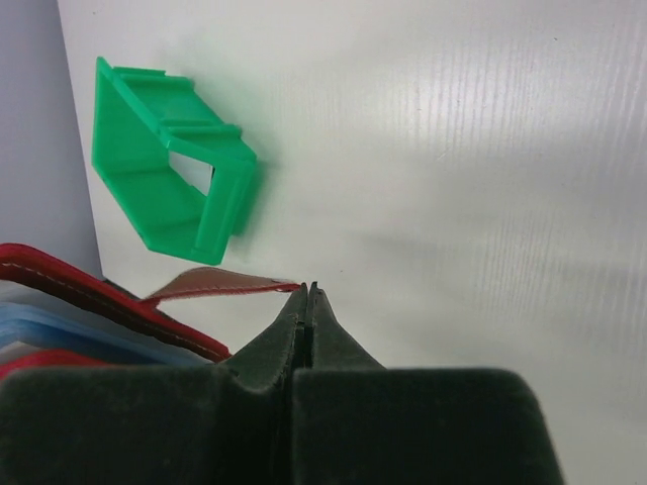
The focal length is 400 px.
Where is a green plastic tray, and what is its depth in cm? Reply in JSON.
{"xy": [152, 115], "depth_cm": 31.6}
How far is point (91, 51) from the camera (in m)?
0.554
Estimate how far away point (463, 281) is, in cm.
24.8
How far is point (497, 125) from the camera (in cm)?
21.6
